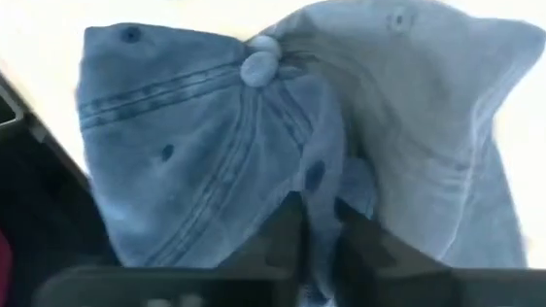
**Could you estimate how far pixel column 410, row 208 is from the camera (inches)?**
4.6 inches

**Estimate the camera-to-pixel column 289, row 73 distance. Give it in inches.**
4.9 inches

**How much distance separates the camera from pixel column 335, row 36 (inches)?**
4.9 inches

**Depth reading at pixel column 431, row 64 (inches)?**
4.4 inches

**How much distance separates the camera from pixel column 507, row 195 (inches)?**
5.3 inches

